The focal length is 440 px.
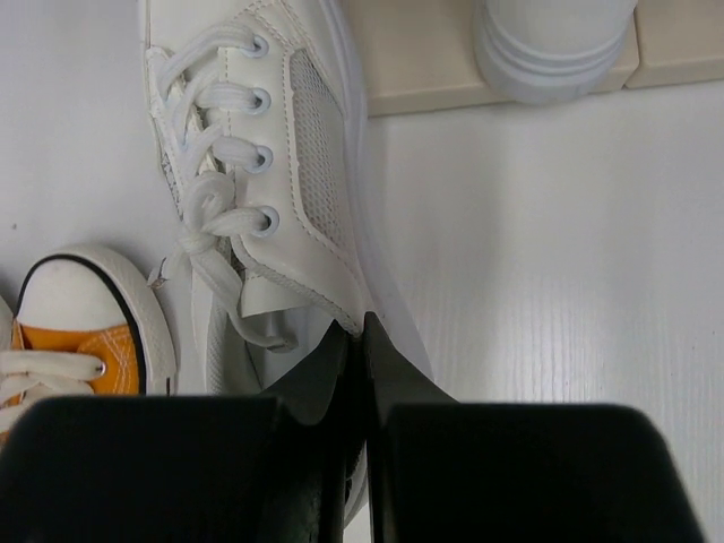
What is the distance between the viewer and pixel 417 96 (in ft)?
0.789

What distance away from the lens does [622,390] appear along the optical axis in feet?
0.786

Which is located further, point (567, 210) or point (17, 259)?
point (17, 259)

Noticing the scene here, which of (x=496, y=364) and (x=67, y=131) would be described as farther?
(x=67, y=131)

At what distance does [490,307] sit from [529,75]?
0.124m

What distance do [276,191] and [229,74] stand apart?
4.2 centimetres

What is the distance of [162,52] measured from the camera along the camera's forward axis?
152 mm

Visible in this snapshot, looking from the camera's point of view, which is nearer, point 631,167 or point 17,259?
point 631,167

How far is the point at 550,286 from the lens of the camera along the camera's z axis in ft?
0.813

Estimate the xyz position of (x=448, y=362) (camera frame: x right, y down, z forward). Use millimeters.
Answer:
(48, 52, 251)

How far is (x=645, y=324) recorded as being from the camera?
240 millimetres

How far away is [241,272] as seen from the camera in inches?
5.08

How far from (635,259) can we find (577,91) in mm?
97

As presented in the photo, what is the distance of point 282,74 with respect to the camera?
0.445ft

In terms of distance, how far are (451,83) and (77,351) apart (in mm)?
245

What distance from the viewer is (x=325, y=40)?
14.8 centimetres

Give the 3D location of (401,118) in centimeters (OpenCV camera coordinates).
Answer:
(2.2, -9.1, 26.4)

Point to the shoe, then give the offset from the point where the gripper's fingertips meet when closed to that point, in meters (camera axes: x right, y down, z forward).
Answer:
[250, 148], offset (-0.029, -0.053, -0.023)

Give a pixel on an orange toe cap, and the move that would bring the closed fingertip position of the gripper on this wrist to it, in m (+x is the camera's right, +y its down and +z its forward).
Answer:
(68, 341), offset (-0.154, 0.019, 0.083)
